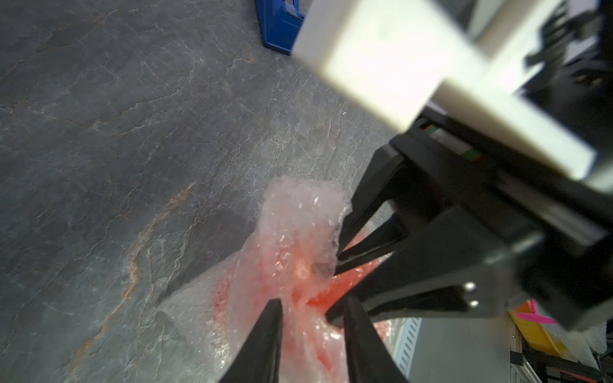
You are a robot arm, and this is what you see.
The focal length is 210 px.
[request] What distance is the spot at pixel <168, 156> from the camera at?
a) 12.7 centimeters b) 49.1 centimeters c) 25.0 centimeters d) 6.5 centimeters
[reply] c) 25.0 centimeters
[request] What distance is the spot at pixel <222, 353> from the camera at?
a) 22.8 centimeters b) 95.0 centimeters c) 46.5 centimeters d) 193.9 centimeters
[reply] a) 22.8 centimeters
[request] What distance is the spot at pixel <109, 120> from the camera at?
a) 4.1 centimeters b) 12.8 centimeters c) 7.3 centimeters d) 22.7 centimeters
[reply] d) 22.7 centimeters
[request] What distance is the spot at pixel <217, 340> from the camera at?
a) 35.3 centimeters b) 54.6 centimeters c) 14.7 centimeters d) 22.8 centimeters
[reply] d) 22.8 centimeters
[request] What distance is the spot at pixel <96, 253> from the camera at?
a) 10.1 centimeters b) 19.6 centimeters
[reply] b) 19.6 centimeters
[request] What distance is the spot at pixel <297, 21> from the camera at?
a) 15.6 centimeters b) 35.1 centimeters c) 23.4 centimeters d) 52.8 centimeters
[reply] b) 35.1 centimeters
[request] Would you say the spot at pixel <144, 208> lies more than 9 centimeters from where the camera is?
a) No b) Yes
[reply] b) Yes
